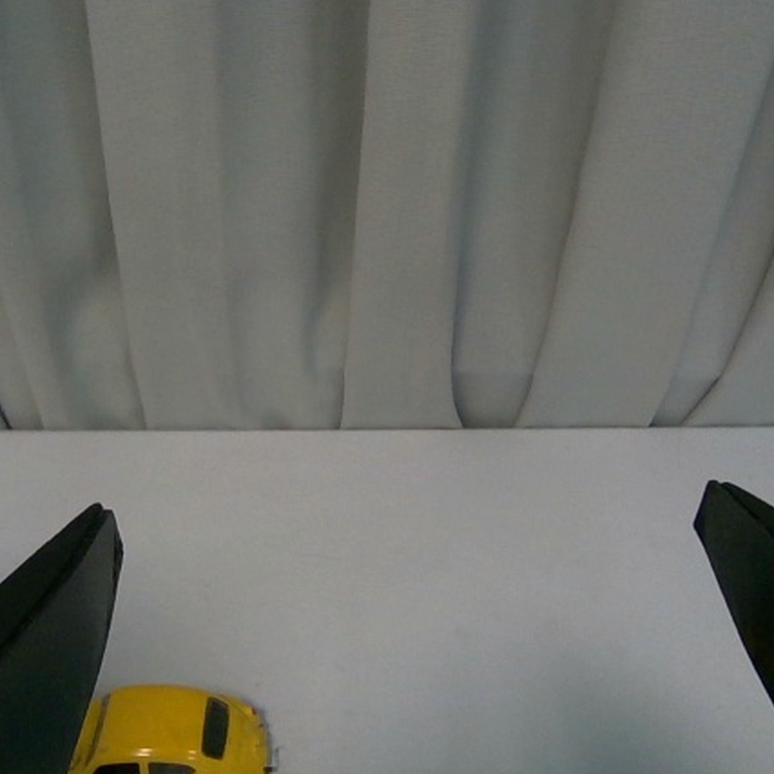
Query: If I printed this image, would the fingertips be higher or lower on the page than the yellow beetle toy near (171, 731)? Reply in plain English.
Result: The fingertips are higher in the image.
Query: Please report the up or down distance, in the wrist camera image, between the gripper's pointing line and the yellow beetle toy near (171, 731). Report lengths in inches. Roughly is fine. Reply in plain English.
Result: In the wrist view, the vertical jog that puts the tool tip in line with the yellow beetle toy near (171, 731) is 9 in down.
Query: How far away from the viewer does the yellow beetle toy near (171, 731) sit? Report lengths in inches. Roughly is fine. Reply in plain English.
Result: The camera is separated from the yellow beetle toy near (171, 731) by 12 in.
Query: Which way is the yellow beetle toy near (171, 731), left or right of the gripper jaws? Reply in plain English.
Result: To reach the yellow beetle toy near (171, 731), the hand has to go left.
